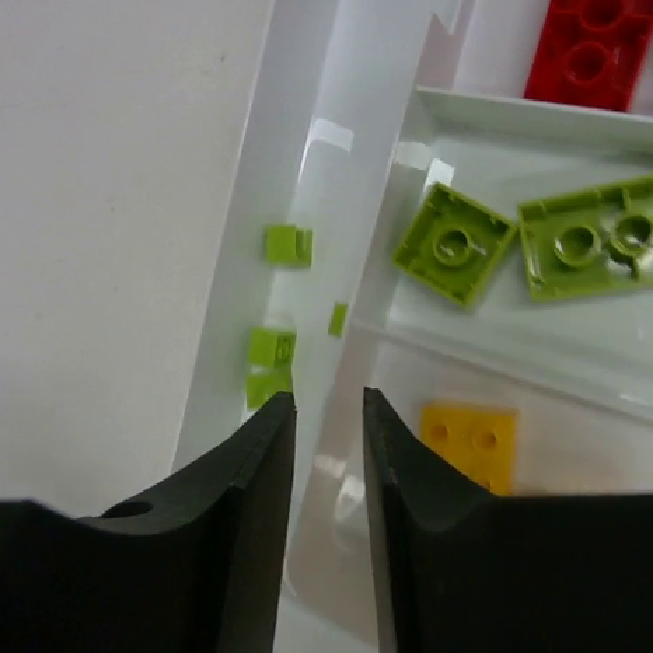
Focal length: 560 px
Name the side of the small lime green lego at (290, 243) where the red lego at (599, 31) isn't, right or left. -> left
In Hebrew reading order, which of the red lego at (599, 31) or the small lime green lego at (290, 243) would be read last? -> the small lime green lego
After turning the picture upside down, would the red lego at (599, 31) end up nearer the top edge than the small square studded green brick at (271, 348)? -> no
Suppose the robot spins its wrist half a turn around the camera's viewing axis. Would the yellow lego at (474, 437) then appear right or left of the small square studded green brick at (271, 348)? -> left
If the yellow lego at (474, 437) tows the small square studded green brick at (271, 348) behind it, which way is the pair heading in the image, left or right? -> right
